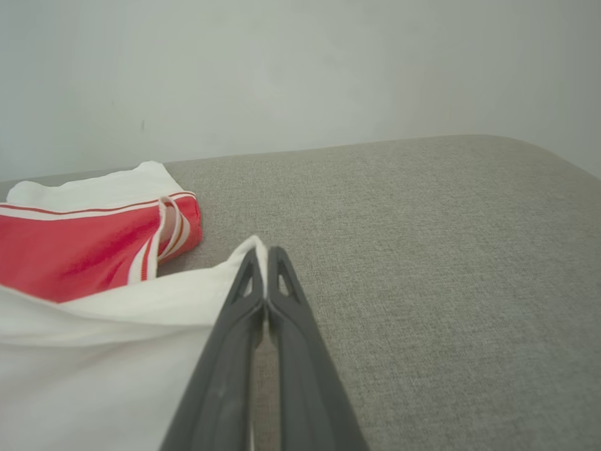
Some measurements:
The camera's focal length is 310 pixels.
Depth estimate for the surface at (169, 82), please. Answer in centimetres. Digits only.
42.9
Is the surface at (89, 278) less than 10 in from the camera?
yes
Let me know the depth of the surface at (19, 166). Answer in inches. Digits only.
18.0
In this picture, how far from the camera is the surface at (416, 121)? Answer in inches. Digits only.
19.6
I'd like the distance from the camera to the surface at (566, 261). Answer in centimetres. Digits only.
17.8
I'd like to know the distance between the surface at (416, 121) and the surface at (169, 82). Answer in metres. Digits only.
0.371
